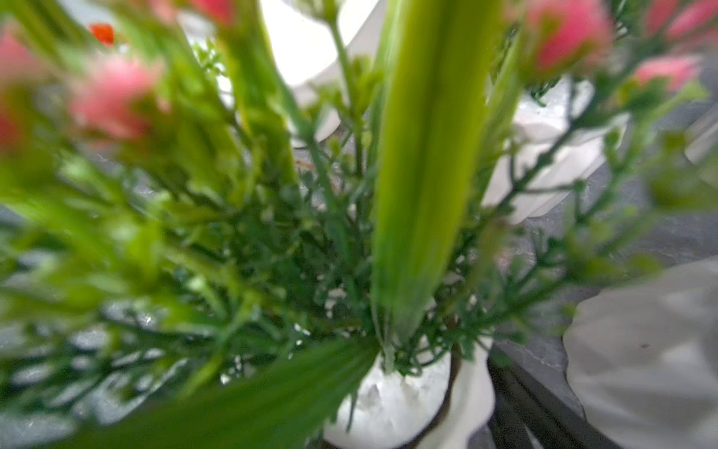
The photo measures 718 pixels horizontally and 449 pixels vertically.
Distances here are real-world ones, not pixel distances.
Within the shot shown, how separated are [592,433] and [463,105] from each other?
0.076 m

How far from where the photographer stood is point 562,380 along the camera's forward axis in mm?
130

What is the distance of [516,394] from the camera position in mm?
76

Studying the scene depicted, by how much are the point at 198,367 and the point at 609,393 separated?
0.517 feet

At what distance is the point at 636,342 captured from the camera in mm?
96

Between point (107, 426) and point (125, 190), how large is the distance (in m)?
0.037

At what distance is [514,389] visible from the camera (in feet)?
0.251

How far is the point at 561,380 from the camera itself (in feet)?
0.426

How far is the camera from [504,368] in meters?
0.084

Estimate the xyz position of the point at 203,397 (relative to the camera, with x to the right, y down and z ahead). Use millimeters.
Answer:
(-23, 25, 38)

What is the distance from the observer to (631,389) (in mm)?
96

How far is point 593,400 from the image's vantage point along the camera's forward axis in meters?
0.116

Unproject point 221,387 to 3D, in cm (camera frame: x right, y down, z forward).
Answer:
(-2.1, 2.5, 4.0)

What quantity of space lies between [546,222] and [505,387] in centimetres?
12.6

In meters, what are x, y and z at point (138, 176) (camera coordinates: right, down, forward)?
(-0.039, -0.007, 0.046)

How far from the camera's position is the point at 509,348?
0.455 ft
